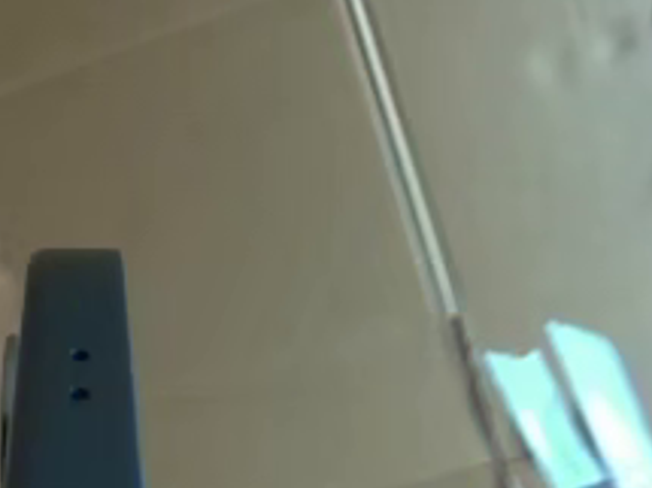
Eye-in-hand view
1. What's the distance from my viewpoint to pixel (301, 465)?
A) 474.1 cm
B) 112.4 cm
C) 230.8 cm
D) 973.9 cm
B
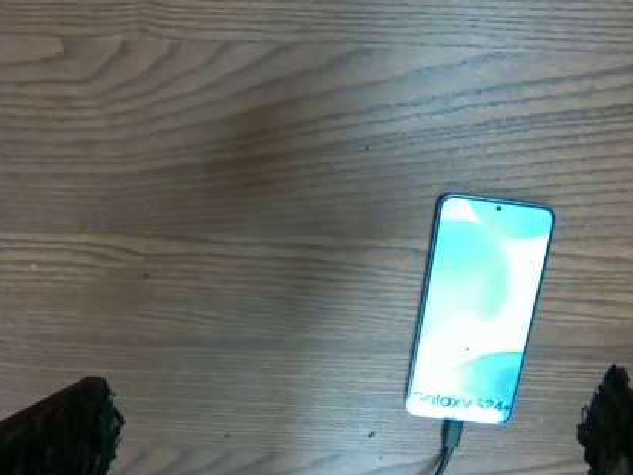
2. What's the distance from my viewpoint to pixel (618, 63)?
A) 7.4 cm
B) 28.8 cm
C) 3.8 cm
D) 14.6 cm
B
